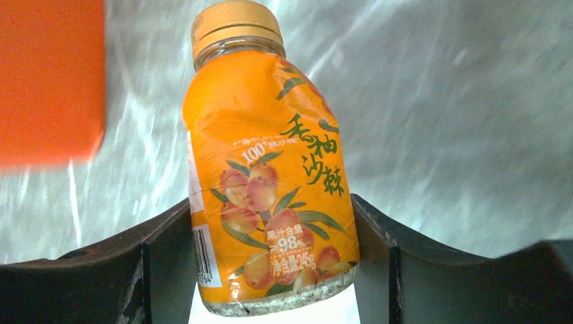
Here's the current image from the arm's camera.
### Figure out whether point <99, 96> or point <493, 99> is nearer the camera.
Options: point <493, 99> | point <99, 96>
point <493, 99>

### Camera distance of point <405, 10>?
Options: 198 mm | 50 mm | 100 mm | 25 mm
198 mm

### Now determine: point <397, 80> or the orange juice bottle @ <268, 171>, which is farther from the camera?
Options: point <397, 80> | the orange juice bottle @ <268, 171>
point <397, 80>

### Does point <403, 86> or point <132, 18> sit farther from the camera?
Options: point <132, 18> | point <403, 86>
point <132, 18>

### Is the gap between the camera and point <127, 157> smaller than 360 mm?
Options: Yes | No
Yes

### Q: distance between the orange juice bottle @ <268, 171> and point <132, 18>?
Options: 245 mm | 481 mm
245 mm

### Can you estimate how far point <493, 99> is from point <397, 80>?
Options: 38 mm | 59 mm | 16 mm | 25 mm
59 mm

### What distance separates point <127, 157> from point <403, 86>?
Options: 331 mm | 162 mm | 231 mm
231 mm

